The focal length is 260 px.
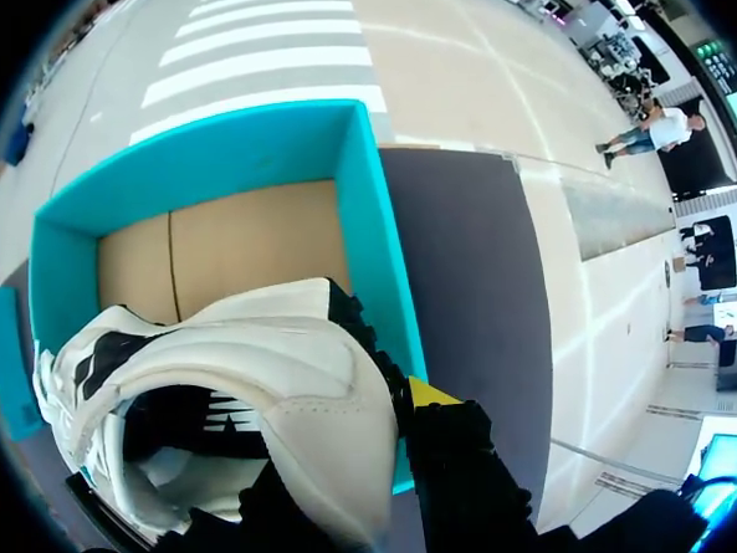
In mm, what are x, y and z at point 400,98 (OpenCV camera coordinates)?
(168, -1029, 1254)

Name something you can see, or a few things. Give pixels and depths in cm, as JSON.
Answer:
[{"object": "teal shoebox", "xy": [372, 206], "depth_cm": 18.1}]

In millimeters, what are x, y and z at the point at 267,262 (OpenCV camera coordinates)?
(-110, -15, 271)

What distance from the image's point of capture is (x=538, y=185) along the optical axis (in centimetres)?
142.7

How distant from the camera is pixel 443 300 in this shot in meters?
0.322

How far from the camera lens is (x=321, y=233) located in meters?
0.287

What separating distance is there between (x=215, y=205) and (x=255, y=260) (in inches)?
3.35

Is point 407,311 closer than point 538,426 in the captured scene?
Yes

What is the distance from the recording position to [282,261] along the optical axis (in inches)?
10.81

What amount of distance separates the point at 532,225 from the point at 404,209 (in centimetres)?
24.0

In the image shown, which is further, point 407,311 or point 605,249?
point 605,249

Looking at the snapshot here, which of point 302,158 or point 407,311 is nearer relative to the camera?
point 407,311

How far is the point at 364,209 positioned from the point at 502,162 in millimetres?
324

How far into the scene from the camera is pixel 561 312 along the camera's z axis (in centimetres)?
135.4

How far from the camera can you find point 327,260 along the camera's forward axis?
28.6cm

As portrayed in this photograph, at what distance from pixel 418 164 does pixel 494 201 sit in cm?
13.4

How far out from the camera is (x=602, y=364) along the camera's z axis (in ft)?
4.838

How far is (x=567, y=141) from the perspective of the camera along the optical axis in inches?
64.43
